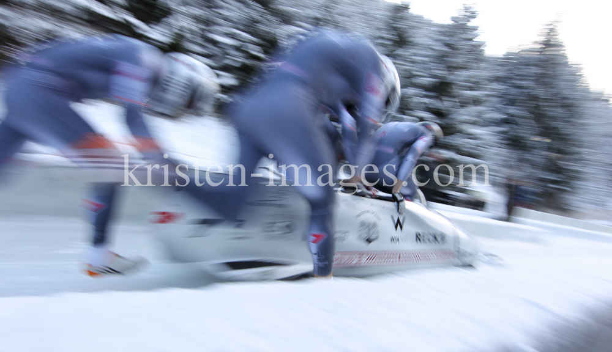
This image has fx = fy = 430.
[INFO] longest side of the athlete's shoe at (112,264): 0.30 m
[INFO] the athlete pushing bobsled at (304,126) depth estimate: 2.01 m
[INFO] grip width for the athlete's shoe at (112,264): 0.11 m
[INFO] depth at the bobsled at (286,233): 2.26 m
